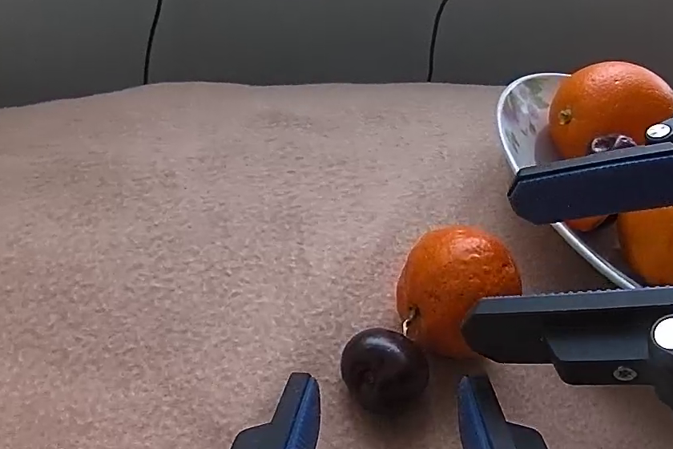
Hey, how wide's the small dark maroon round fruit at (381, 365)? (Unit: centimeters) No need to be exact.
2 centimeters
